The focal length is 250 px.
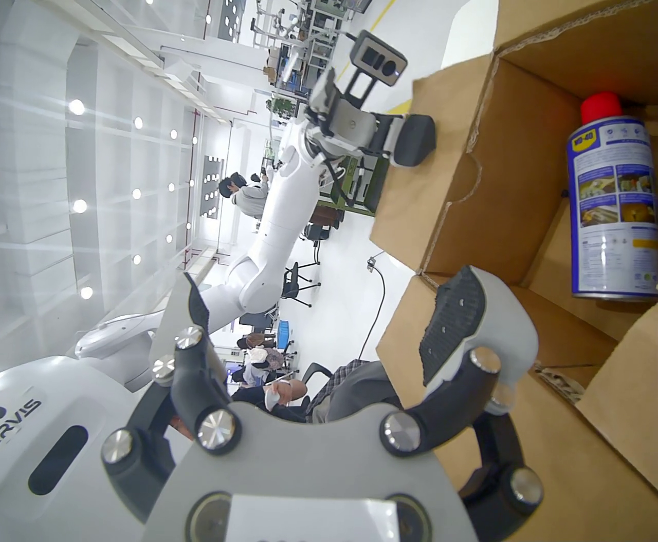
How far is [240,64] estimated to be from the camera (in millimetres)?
4536

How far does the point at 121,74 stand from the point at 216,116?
2052 mm

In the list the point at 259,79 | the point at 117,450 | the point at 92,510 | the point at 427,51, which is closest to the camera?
the point at 117,450

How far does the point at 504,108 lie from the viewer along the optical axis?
0.724 feet

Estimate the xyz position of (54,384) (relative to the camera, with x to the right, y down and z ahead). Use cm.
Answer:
(-28.6, 12.9, 25.4)

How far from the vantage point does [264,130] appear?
18.524 ft

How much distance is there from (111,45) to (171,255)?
3.98 meters

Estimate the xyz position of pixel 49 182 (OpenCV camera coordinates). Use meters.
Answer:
(-3.625, -1.161, 3.146)

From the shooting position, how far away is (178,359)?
0.08 meters

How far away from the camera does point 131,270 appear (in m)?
4.81

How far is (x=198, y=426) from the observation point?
0.06 meters

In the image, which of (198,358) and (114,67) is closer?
(198,358)

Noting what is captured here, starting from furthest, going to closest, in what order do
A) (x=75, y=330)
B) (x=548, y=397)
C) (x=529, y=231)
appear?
(x=75, y=330) → (x=529, y=231) → (x=548, y=397)

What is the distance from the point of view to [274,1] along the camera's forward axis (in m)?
4.25

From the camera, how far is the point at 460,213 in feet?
0.86

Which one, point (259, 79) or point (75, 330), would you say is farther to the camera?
point (259, 79)

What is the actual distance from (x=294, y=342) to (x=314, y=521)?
462.9 centimetres

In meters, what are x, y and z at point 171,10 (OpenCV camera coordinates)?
(-2.597, -4.716, 4.048)

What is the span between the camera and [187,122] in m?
5.58

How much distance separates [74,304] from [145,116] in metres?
3.56

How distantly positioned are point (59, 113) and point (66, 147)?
0.45 m

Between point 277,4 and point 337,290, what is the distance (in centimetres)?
546.0

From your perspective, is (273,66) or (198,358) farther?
(273,66)
